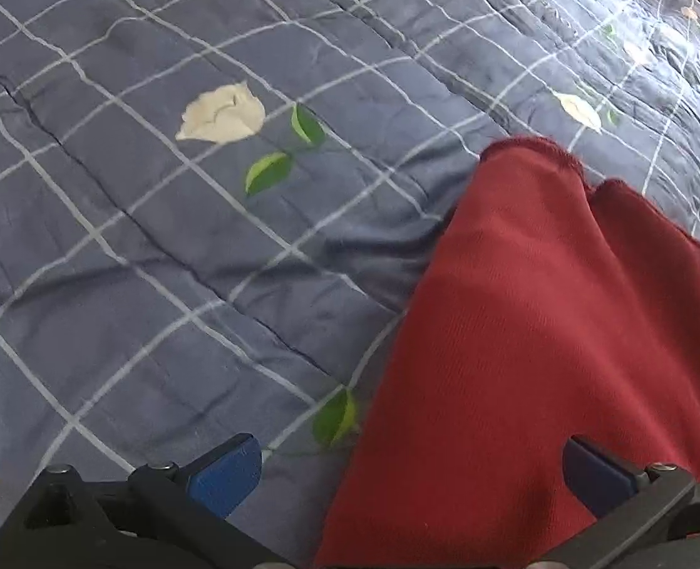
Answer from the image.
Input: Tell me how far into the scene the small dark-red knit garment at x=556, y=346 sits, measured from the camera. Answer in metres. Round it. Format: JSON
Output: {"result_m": 0.17}
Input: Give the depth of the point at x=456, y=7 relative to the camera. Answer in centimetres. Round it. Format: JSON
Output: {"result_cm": 37}
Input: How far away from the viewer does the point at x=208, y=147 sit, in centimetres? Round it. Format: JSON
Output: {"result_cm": 23}
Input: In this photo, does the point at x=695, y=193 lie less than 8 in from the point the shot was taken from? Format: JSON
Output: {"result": false}
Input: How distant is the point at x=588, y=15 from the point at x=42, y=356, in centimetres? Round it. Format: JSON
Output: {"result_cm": 65}
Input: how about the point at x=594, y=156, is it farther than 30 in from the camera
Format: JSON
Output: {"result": false}
